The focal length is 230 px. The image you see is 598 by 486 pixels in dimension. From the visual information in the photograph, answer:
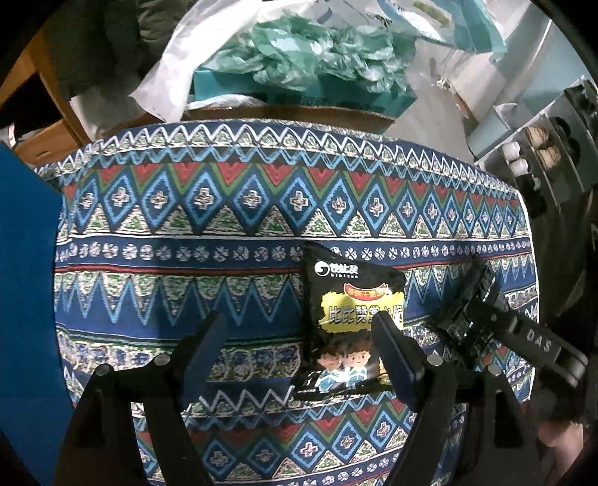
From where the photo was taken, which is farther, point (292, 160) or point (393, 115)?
point (393, 115)

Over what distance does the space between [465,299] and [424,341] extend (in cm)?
5.6

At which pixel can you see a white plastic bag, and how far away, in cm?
[176,74], 19.3 cm

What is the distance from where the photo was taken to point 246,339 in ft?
0.486

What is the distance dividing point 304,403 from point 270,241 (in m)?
0.126

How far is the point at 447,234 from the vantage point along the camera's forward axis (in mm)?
208

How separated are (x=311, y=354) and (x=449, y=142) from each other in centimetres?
115.9

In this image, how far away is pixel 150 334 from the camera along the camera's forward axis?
0.409ft

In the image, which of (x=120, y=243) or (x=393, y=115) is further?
(x=393, y=115)

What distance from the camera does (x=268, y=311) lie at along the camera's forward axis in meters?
0.157

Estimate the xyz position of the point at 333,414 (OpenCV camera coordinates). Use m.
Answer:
(0.029, 0.130, 0.148)

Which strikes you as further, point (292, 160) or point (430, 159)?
point (430, 159)

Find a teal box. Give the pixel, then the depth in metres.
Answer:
[232,82], 0.209 metres

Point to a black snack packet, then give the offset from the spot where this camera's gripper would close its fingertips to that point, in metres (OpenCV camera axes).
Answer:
(347, 322), offset (0.033, 0.012, 0.014)

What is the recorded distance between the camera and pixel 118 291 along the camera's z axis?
12.1cm

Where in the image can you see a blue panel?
(26, 280)

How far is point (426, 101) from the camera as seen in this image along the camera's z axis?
897 millimetres

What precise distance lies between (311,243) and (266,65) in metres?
0.199

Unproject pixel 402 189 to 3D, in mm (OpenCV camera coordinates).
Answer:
(99, -59, 195)

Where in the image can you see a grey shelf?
(542, 149)

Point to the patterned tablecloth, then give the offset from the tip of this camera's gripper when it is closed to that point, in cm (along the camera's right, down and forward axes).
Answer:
[186,231], offset (-7.8, -4.9, 1.8)

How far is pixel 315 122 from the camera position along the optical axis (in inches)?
12.16

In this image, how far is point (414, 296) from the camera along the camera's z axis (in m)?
0.188
